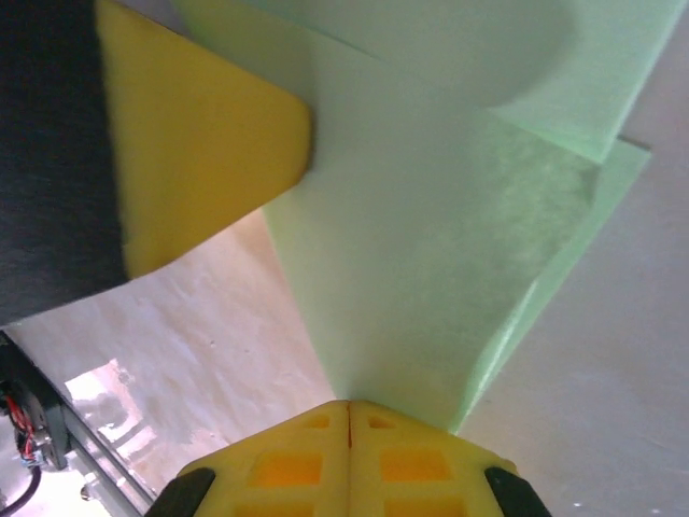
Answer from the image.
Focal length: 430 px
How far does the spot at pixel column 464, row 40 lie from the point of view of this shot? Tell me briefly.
I'd estimate 6.0cm.

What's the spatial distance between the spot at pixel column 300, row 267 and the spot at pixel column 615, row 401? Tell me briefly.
approx 6.3cm

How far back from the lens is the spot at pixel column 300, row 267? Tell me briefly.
Estimated at 9.6cm.

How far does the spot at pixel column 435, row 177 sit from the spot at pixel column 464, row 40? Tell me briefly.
approx 2.0cm

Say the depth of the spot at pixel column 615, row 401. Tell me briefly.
Roughly 6.3cm from the viewpoint.

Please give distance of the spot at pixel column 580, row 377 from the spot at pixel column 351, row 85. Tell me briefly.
Somewhere around 6.1cm.

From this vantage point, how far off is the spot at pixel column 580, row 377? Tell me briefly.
Depth: 6.5cm.

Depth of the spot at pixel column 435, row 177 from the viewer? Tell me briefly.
Maybe 7.0cm.

